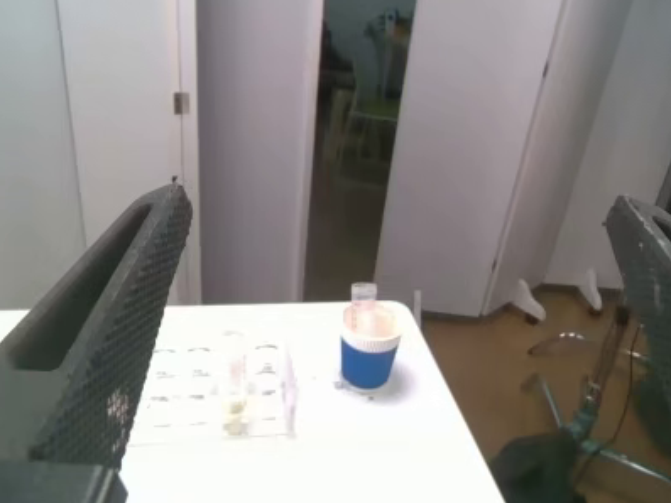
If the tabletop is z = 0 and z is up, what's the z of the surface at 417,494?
0.0 in.
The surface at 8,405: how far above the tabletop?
16.2 in.
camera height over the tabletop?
18.4 in.
